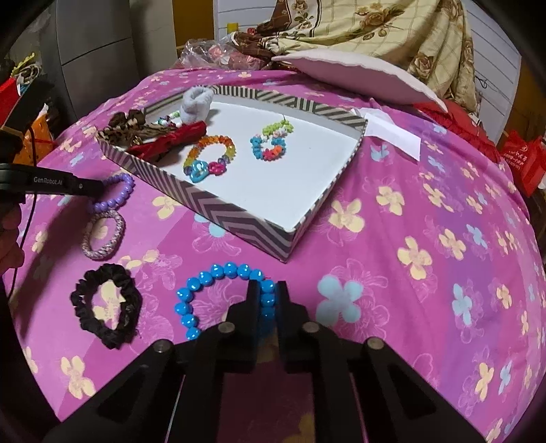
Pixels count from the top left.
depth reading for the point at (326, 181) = 20 cm
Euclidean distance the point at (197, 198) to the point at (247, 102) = 26 cm
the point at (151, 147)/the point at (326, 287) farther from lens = the point at (151, 147)
